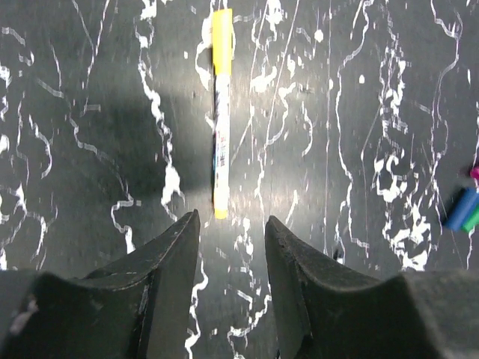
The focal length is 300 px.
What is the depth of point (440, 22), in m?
0.23
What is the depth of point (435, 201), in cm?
27.0
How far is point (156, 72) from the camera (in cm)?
19.9
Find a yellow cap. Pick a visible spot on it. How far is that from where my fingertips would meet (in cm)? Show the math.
Where the fingertips would meet: at (230, 218), depth ~ 14.9 cm
Yellow cap: at (221, 16), depth ~ 18.9 cm
Ahead = object depth - fingertip depth = 18.9 - 14.9 = 4.0 cm
Right of the fingertips ~ -0.6 cm
Down from the fingertips ~ -12.6 cm
Total distance = sqrt(ahead**2 + right**2 + down**2) = sqrt(4.0**2 + (-0.6)**2 + (-12.6)**2) = 13.2 cm
